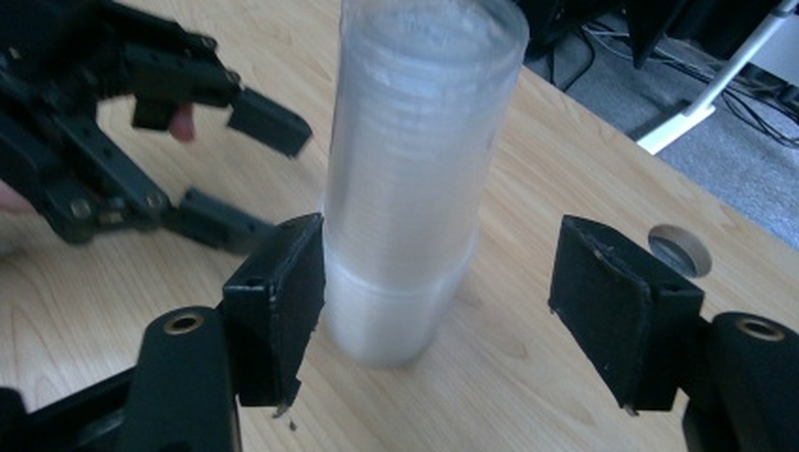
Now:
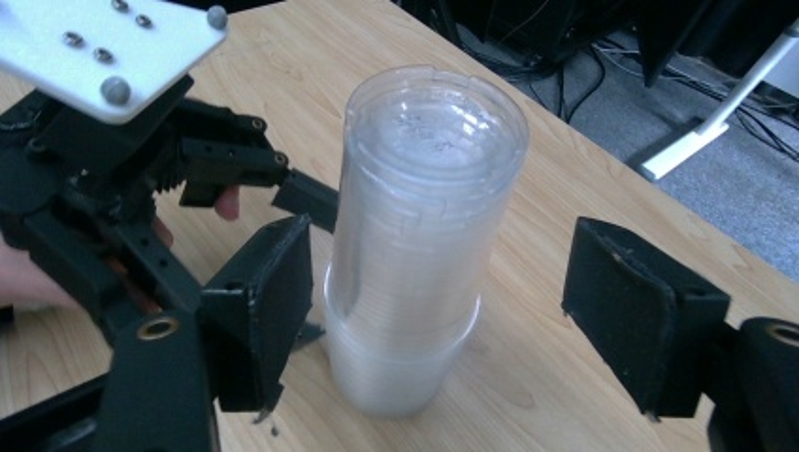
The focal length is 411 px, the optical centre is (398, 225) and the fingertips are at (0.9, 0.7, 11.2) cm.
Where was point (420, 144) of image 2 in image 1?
[419, 38]
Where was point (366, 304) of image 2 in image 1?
[360, 225]
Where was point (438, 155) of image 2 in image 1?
[437, 48]
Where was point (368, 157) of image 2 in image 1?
[365, 48]
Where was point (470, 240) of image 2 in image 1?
[469, 143]
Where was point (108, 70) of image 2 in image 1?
out of view
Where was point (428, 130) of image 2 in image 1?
[427, 27]
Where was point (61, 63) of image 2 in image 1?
out of view
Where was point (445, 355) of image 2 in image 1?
[442, 286]
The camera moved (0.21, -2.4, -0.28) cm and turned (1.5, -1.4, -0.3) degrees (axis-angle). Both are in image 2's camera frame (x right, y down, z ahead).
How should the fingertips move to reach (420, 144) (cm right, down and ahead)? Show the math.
Same point in image 1: (419, 38)
Lens distortion: small
Corrected for the turn = (419, 38) rotated by (-1.5, 1.4, 0.3) degrees = (430, 51)
Disparity in y = 51 - 144 = -93 px
Pixels from centre = 51 - 225 = -174 px
Depth = (focal length * move down - pixels from centre * move ahead) / disparity = (411 * (-2.4) - (-174) * (-0.28)) / (-93) = (-986.4 - 48.72) / (-93) = -1035.12 / (-93) = 11.1 cm
Right of the camera = (x - centre x) * depth / focal length = (420 - 398) * 11.1 / 411 = 0.6 cm
Down from the camera = (y - centre y) * depth / focal length = (144 - 225) * 11.1 / 411 = -2.2 cm
From the fingertips = (right, down, depth) - fingertips = (0.6, -2.2, 11.1) - (0.9, 0.7, 11.2) = (-0.3, -2.9, -0.1) cm
Between the fingers? no
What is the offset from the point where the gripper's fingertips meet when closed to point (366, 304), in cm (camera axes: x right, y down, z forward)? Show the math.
Same point in image 1: (360, 225)
Lens distortion: small
Corrected for the turn = (360, 225) rotated by (-1.5, 1.4, 0.3) degrees = (370, 236)
Disparity in y = 236 - 304 = -68 px
Pixels from centre = 236 - 225 = 11 px
Depth = (focal length * move down - pixels from centre * move ahead) / disparity = (411 * (-2.4) - 11 * (-0.28)) / (-68) = (-986.4 - (-3.08)) / (-68) = -983.32 / (-68) = 14.5 cm
Right of the camera = (x - centre x) * depth / focal length = (366 - 398) * 14.5 / 411 = -1.1 cm
Down from the camera = (y - centre y) * depth / focal length = (304 - 225) * 14.5 / 411 = 2.8 cm
From the fingertips = (right, down, depth) - fingertips = (-1.1, 2.8, 14.5) - (0.9, 0.7, 11.2) = (-2.0, 2.1, 3.3) cm
Between the fingers? no
